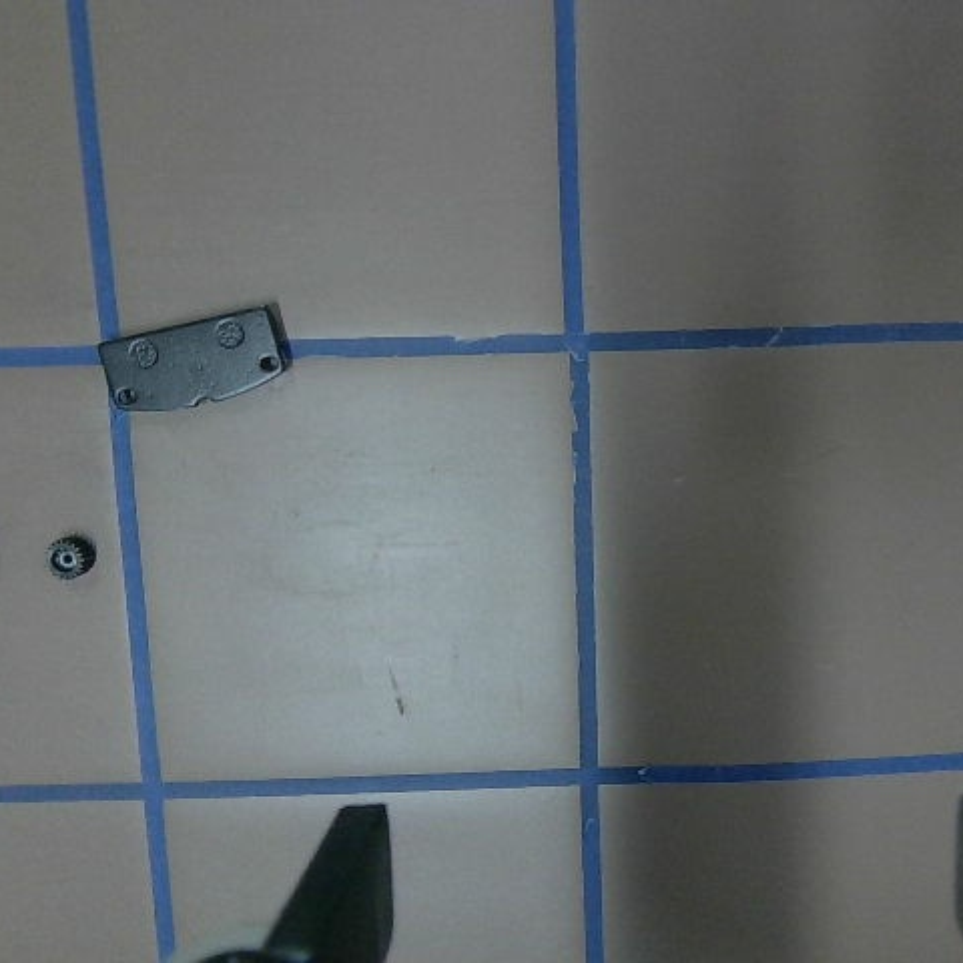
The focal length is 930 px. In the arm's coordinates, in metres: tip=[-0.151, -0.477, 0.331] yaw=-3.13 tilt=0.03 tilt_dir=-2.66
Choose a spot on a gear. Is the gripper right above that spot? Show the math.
Gear: pixel (71, 556)
Where the gripper would land: (604, 530)
Gap right in the picture ≈ -0.280 m
Gap up in the picture ≈ -0.005 m
Picture right, in the arm's axes = (cos(yaw), sin(yaw)) = (cos(-3.13), sin(-3.13)) = (-1.000, -0.012)
Picture up, in the arm's axes = (-sin(yaw), cos(yaw)) = (0.012, -1.000)
Move = gap right · picture right + gap up · picture up = -0.280 · (-1.000, -0.012) + (-0.005) · (0.012, -1.000) = (0.280, 0.008) m
Target = tip + move = (-0.151, -0.477) + (0.280, 0.008) = (0.129, -0.469) m
Distance to move = √(0.280² + 0.008²) = 0.280 m
Lined up (within 0.02 m)? 0.280 ≥ 0.02, so no
